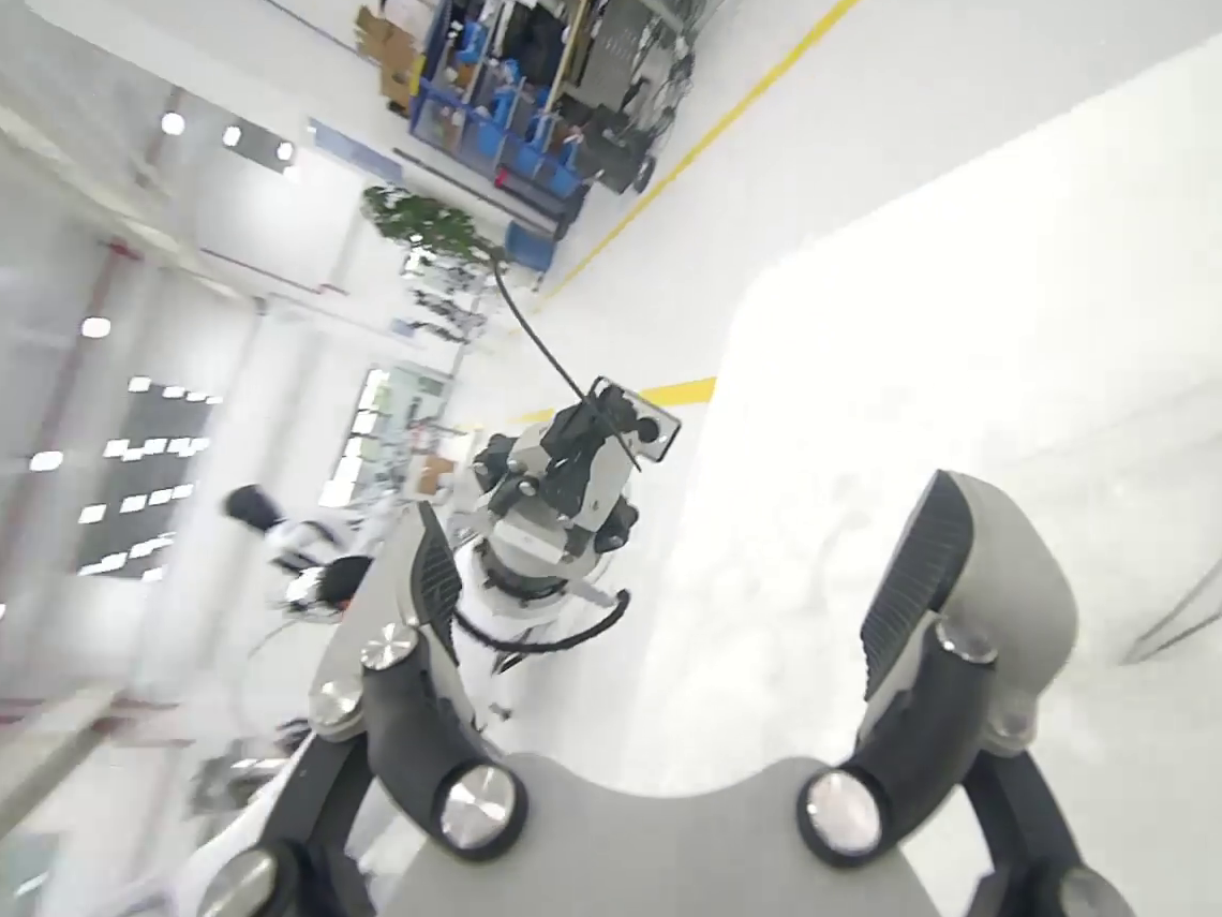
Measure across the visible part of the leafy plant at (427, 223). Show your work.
Real size ≈ 56.5 cm
Opposite edges: (419, 249), (435, 198)
Apparent size = √((435 - 419)² + (249 - 198)²) = 53 px
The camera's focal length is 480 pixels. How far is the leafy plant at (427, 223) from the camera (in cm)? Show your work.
Depth = focal length · real size / apparent size = 480 · 56.5 / 53 = 511.7 cm
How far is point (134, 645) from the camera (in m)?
4.452
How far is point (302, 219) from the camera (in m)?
5.309
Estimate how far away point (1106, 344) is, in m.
0.239
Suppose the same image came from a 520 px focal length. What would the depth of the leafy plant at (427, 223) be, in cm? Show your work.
Depth = focal length · real size / apparent size = 520 · 56.5 / 53 = 554.3 cm
